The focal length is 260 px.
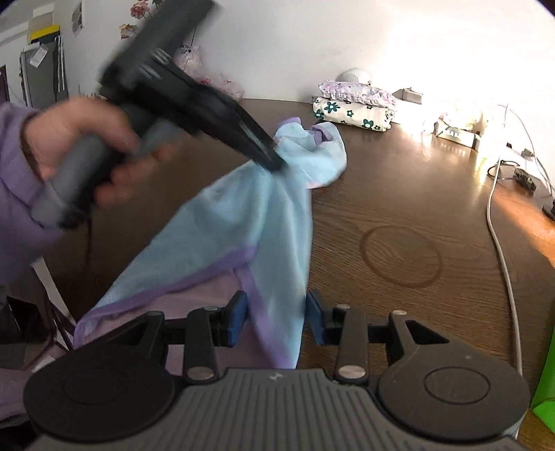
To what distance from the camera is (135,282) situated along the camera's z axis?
16.0 centimetres

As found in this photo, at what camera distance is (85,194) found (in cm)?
12.8

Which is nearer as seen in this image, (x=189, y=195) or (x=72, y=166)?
(x=72, y=166)

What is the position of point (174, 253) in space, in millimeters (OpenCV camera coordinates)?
(-78, 12, 184)

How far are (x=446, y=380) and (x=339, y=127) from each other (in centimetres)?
53.6

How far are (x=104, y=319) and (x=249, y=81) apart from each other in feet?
3.058

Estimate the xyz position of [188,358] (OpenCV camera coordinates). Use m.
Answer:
(-0.024, 0.033, 0.061)

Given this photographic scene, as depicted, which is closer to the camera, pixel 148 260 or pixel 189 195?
pixel 148 260

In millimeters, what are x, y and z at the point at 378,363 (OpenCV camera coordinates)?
(57, 73, 128)

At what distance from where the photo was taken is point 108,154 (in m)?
0.126

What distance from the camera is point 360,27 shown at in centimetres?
53.0

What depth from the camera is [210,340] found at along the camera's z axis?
0.071 metres

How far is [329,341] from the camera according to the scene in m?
0.093

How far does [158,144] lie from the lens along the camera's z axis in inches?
5.74

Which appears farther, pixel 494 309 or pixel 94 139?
pixel 494 309

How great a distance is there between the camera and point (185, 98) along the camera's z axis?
0.124 metres

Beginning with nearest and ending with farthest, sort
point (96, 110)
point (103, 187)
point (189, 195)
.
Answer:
point (96, 110)
point (103, 187)
point (189, 195)

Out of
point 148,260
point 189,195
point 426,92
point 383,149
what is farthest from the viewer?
point 426,92

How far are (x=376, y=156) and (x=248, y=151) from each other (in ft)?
0.971

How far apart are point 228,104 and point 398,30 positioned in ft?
2.247

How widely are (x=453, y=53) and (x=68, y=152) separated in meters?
0.790

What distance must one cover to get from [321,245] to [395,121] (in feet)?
1.740

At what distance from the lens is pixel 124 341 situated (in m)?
0.070
